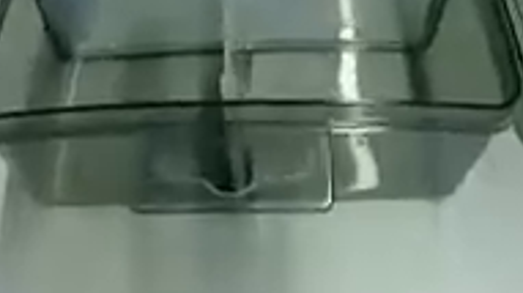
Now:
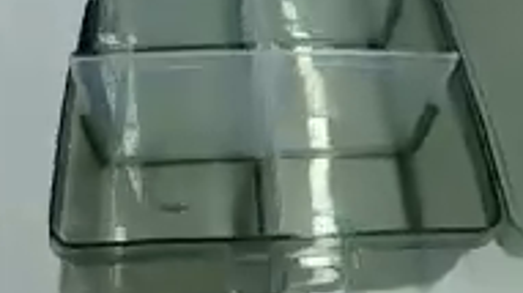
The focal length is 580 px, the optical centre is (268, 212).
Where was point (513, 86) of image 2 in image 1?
out of view
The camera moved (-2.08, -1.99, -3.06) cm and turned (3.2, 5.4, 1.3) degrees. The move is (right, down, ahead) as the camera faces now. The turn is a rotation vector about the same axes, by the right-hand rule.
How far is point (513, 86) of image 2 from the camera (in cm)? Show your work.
Match in image 1: out of view, so can't triangulate
Depth by eye ≈ 20.3 cm
